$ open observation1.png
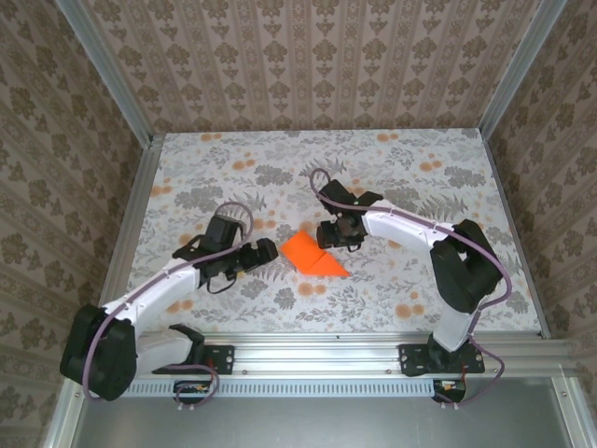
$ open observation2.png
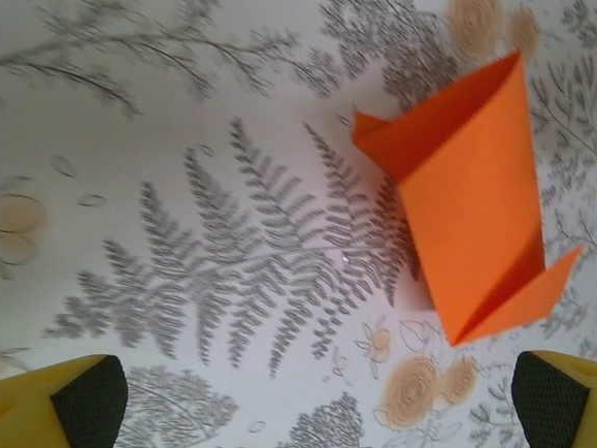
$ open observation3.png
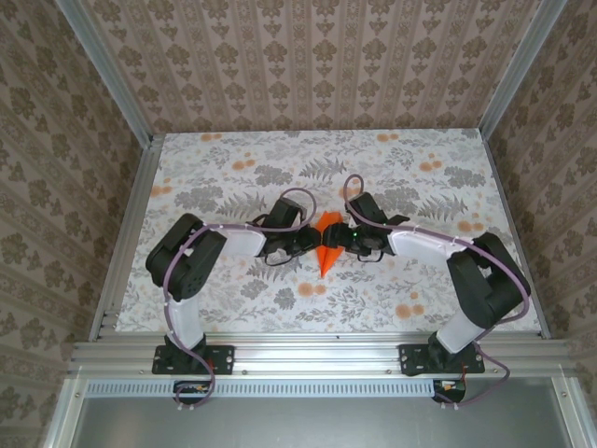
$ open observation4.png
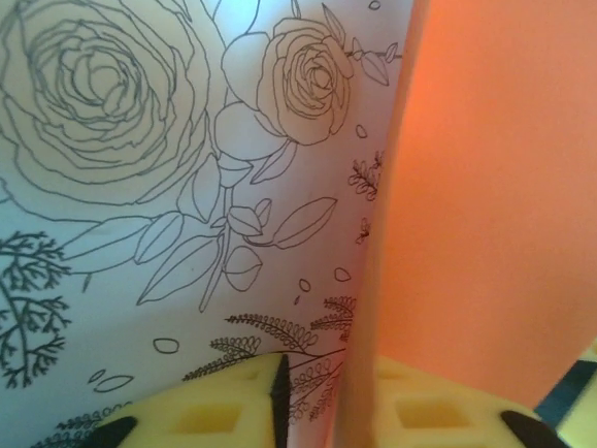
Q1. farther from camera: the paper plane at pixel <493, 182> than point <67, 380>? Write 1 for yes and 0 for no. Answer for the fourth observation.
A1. 1

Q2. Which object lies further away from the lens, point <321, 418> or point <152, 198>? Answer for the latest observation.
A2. Between point <321, 418> and point <152, 198>, the object deeper in the scene is point <321, 418>.

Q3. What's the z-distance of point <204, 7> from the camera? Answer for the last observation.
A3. The distance from the camera to point <204, 7> comes out to 6.9 cm.

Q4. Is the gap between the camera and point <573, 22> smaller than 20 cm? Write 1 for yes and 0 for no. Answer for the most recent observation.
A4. 1

